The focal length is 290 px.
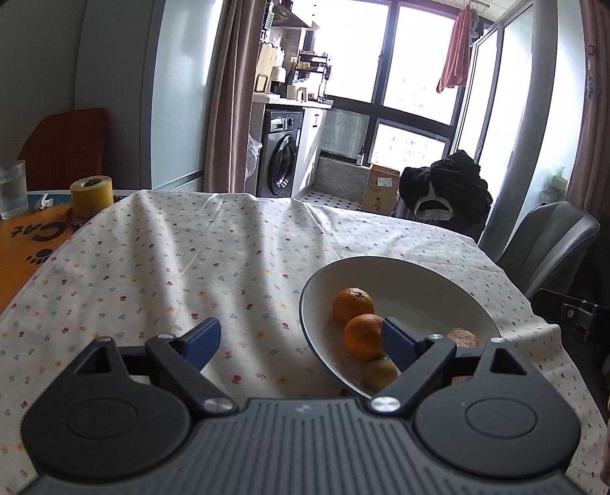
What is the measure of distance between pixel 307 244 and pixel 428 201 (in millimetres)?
976

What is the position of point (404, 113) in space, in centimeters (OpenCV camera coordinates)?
(97.3, -131.1, 245.0)

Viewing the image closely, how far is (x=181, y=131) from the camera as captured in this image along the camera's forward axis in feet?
3.108

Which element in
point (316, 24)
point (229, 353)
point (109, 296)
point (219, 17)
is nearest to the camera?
point (229, 353)

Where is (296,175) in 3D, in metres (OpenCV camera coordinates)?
(-0.069, -0.608, 2.351)

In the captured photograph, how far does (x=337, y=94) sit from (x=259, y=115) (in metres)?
1.524

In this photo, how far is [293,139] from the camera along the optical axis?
1.983 metres

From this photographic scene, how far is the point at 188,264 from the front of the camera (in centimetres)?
31.8

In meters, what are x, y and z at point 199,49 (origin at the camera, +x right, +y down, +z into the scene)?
(-0.397, -0.754, 0.837)

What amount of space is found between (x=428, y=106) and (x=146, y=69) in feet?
8.225

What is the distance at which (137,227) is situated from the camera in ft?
1.190

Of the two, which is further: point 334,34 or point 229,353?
point 334,34

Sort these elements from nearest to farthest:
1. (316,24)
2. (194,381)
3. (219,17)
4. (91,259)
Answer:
(194,381) < (91,259) < (219,17) < (316,24)

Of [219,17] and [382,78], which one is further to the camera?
[382,78]

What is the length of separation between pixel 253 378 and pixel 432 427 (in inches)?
7.14

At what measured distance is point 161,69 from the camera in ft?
2.349

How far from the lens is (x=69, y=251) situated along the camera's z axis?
27.3 centimetres

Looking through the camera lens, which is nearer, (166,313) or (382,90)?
(166,313)

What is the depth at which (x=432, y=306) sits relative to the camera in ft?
0.975

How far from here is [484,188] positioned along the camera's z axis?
3.544 ft

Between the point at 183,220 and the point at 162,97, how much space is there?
0.661 meters

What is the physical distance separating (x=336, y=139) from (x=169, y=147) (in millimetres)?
2240

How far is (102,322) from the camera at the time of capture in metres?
0.211
